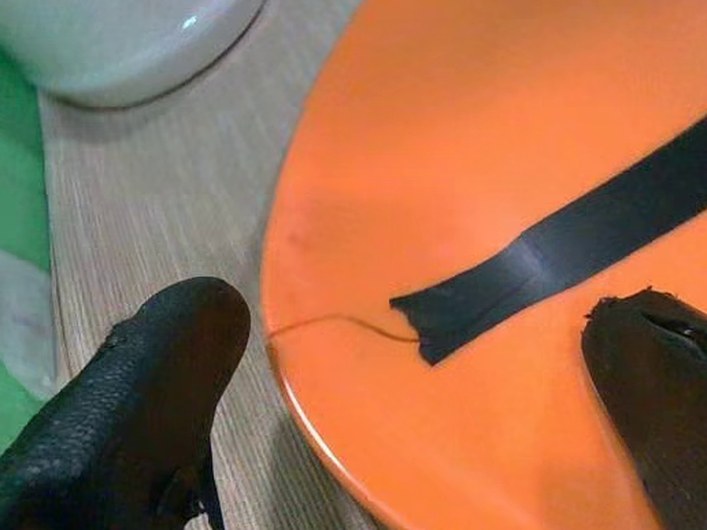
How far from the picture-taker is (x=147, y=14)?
19.1 centimetres

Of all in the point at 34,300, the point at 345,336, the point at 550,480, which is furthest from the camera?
the point at 34,300

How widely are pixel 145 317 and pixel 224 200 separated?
0.323ft

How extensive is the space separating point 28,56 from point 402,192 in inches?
5.84

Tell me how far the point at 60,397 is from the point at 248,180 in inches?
4.61

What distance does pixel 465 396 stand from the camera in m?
0.11

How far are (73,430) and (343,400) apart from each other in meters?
0.06

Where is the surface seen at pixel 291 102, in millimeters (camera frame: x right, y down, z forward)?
(-21, -55, 188)

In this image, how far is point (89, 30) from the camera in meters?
0.19

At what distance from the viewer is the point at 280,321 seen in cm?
12.5

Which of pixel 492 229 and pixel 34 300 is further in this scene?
pixel 34 300

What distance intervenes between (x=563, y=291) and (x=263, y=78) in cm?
13.4

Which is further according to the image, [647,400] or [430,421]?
[430,421]

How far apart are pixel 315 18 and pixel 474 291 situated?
13.4 centimetres

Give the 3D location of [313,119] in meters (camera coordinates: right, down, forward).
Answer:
(-0.011, -0.041, 0.156)

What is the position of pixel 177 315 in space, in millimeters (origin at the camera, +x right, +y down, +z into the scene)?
(-26, 7, 83)

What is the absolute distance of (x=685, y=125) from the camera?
0.13 meters

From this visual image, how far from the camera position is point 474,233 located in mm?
130

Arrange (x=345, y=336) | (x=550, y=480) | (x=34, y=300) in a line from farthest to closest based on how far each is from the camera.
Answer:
(x=34, y=300), (x=345, y=336), (x=550, y=480)

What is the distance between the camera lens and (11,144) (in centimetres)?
19.2

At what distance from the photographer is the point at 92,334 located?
16.2cm

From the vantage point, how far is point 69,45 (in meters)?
0.19

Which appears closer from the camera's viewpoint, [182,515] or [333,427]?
[182,515]
